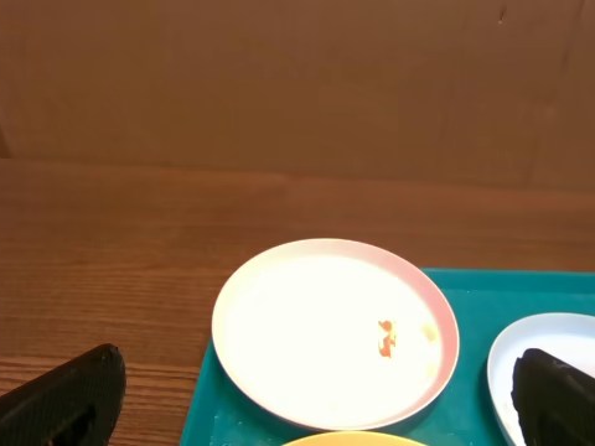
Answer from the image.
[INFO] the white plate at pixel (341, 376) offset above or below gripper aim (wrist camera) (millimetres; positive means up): -154
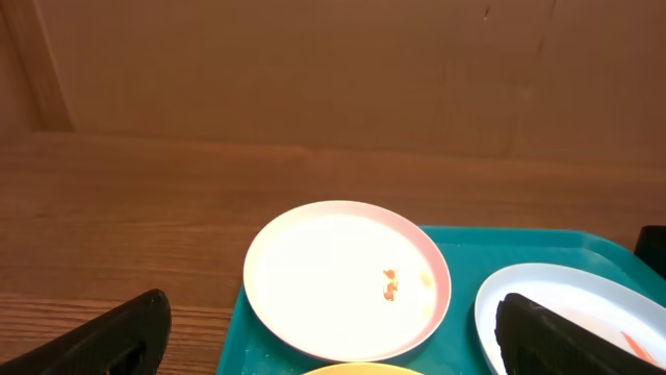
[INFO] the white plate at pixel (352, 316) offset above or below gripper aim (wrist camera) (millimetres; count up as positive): -154
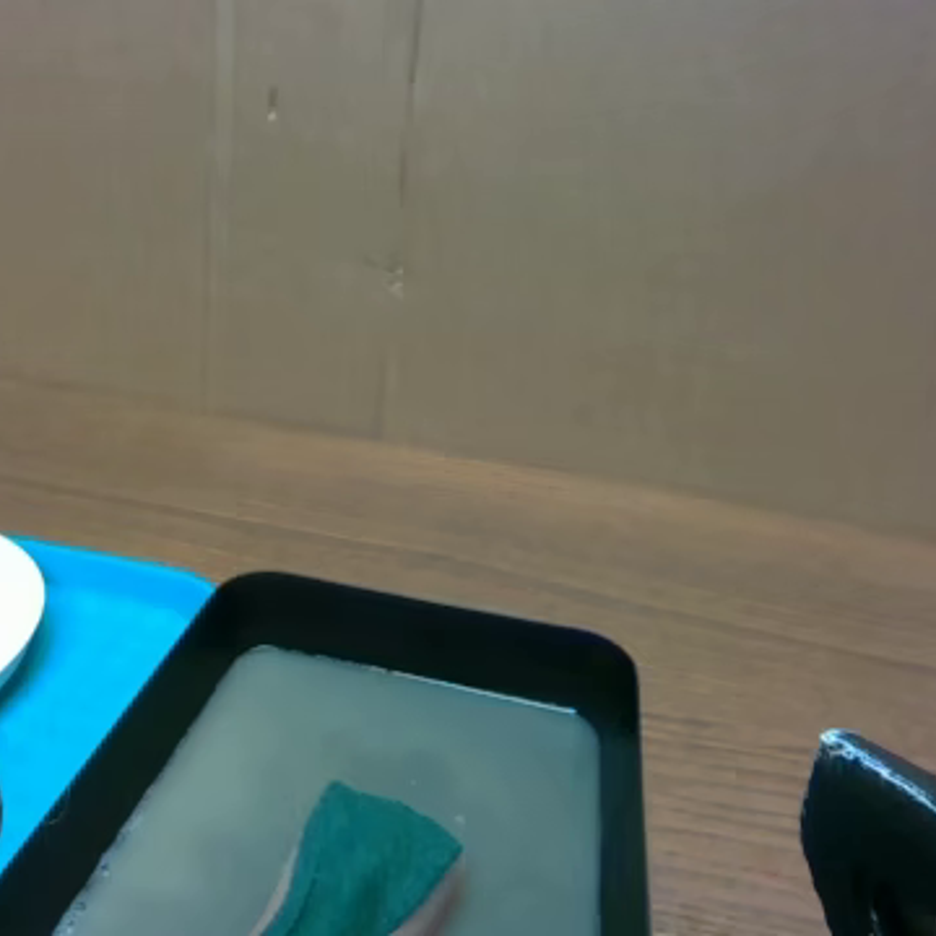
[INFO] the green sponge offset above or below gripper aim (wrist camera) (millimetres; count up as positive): -177
